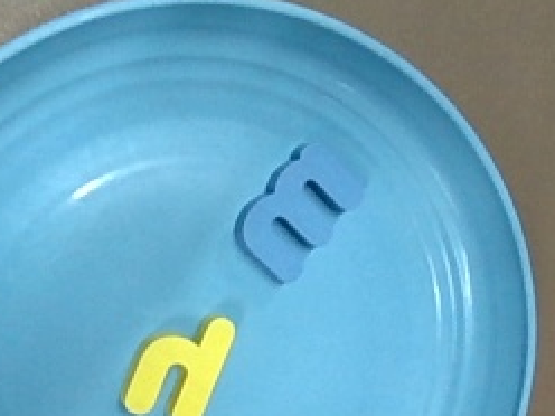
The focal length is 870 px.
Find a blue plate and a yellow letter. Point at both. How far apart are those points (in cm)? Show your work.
Blue plate: at (175, 173), depth ~ 23.7 cm
Yellow letter: at (200, 358), depth ~ 24.2 cm
Gap in the image plane ~ 5.1 cm
Depth gap = 24.2 - 23.7 = 0.5 cm
Distance = sqrt(gap in the image plane**2 + depth gap**2) = sqrt(5.1**2 + 0.5**2) = 5.1 cm
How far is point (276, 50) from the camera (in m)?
0.23
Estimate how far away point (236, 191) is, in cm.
24.3
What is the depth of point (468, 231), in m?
0.26
